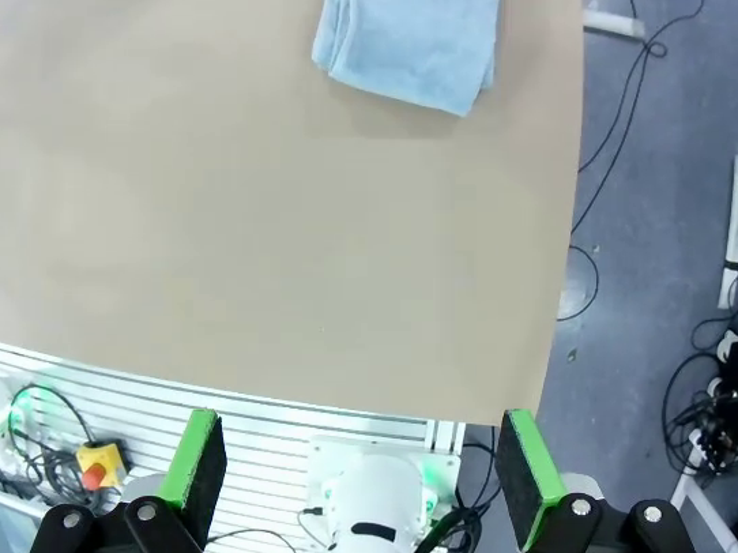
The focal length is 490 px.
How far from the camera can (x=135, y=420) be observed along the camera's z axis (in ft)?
2.578

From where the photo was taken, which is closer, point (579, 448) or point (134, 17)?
point (134, 17)

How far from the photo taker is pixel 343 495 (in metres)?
0.672

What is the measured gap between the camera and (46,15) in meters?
0.534

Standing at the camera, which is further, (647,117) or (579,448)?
(579,448)

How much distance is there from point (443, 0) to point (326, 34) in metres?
0.134

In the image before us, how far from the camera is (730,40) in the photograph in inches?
46.14

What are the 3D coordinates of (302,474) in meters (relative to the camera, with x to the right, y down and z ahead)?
(-0.108, 0.329, 0.770)

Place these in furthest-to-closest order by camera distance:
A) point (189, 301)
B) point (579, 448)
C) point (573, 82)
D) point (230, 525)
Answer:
point (579, 448) > point (230, 525) > point (189, 301) > point (573, 82)

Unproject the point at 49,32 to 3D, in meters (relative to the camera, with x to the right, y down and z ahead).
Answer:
(-0.452, -0.354, 0.538)

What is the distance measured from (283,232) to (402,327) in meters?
0.175

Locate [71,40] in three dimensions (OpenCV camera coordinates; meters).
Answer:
(-0.406, -0.330, 0.538)

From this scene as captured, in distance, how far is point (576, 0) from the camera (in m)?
0.478

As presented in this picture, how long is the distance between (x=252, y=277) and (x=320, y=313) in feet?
0.301

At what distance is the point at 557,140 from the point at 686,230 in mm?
1114

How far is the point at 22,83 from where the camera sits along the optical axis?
0.555m

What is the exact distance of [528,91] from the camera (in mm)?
504

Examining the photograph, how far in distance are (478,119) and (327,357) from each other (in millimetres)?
325

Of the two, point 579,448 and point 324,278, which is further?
point 579,448

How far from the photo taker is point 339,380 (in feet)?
1.921

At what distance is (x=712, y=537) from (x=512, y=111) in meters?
2.052

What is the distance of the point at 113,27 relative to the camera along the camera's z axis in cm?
53.1

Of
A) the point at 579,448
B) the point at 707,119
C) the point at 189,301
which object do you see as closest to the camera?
the point at 189,301
